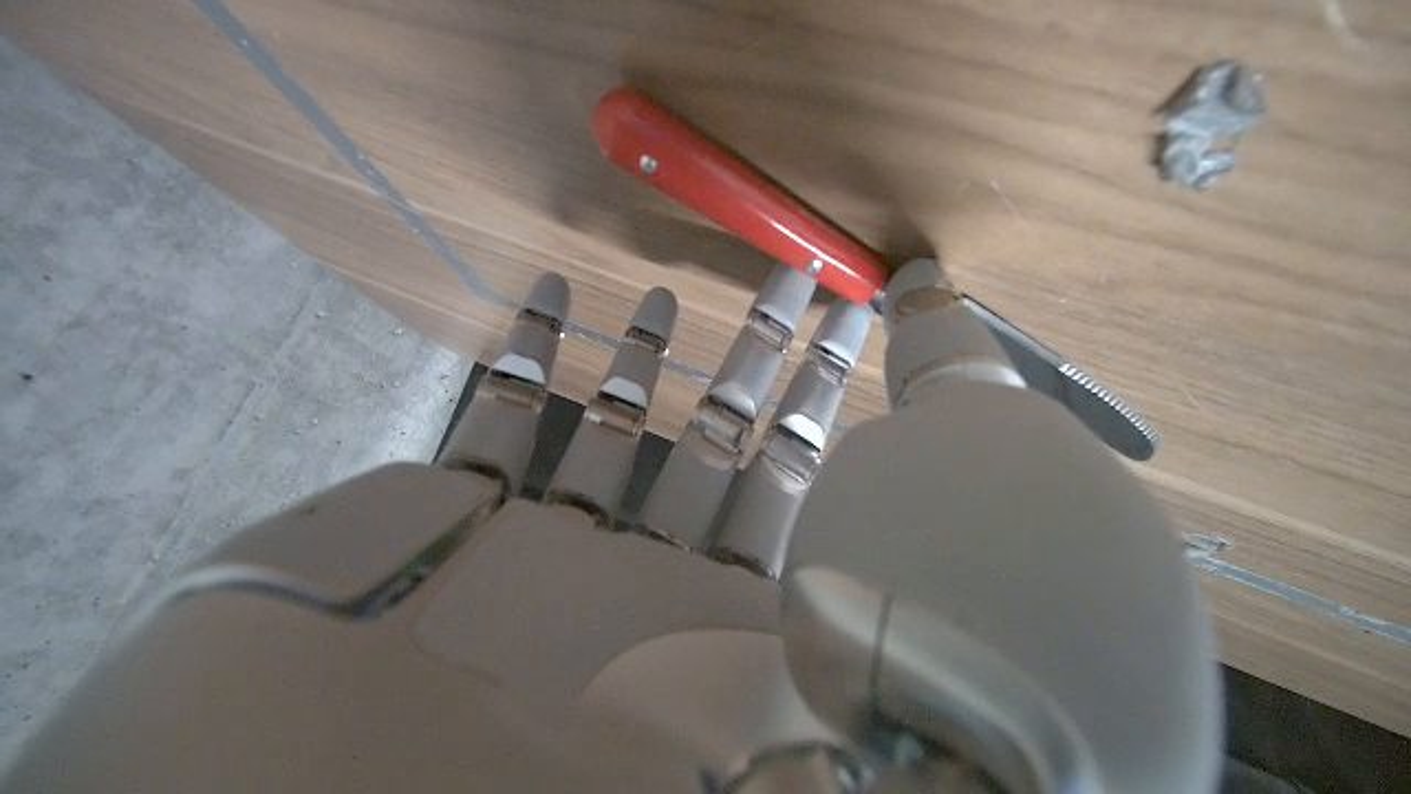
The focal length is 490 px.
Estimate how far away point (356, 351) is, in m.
0.52
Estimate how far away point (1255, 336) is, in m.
0.12
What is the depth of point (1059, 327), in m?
0.14
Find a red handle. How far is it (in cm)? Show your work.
Location: (649, 142)
Endpoints: (598, 107), (875, 292)
Span in pixels = sqrt((875 - 598)^2 + (292 - 107)^2) = 333 px
Physical span ≈ 8.4 cm
Depth = focal length * physical span / span in pixels = 490 * 8.4 / 333 = 12.4 cm
